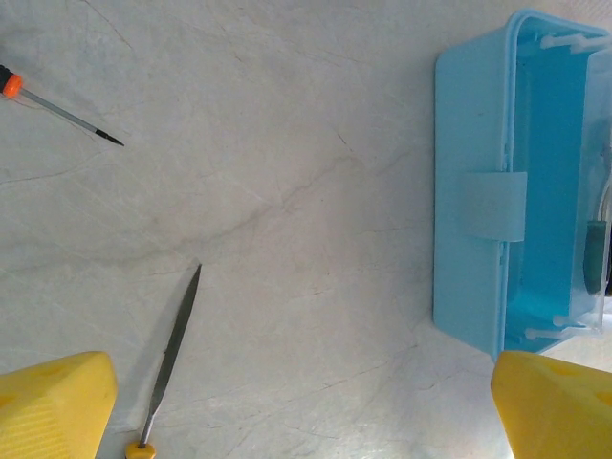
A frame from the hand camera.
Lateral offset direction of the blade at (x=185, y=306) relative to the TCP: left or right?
left
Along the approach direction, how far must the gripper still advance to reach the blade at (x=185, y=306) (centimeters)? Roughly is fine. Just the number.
12
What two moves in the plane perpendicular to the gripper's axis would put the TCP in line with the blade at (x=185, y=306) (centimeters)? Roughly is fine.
left: 7; down: 7
